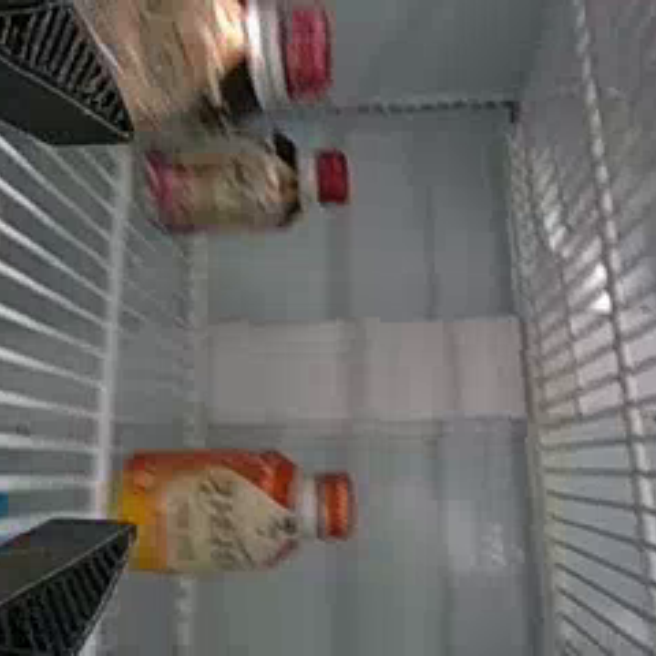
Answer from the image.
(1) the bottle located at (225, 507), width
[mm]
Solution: 62 millimetres wide.
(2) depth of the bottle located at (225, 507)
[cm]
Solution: 30.9 centimetres from the camera.
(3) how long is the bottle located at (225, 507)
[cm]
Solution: It's 12.6 centimetres long.
